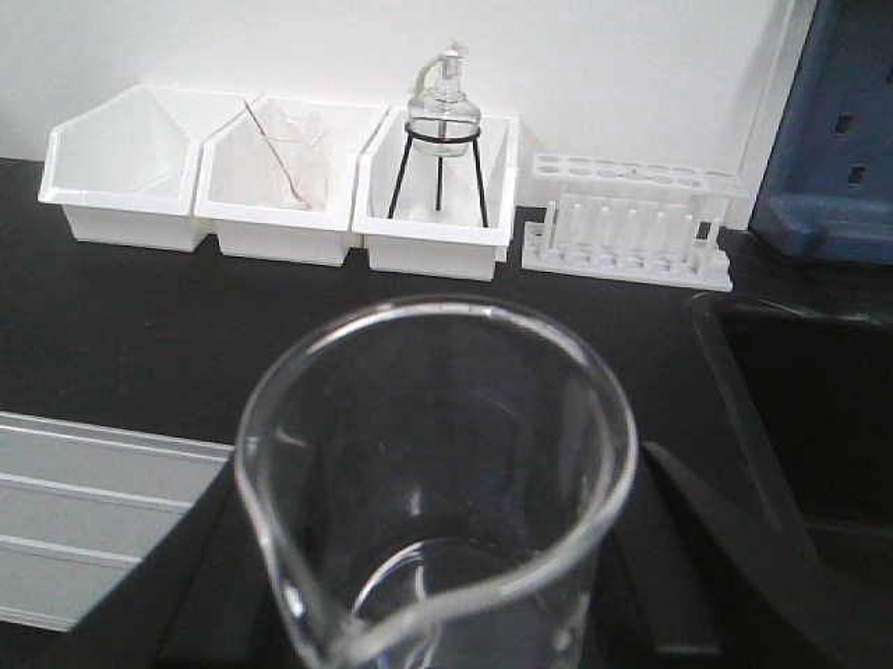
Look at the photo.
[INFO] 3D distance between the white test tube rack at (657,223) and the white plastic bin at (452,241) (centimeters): 22.7
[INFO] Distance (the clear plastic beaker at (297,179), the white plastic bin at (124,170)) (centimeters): 20.0
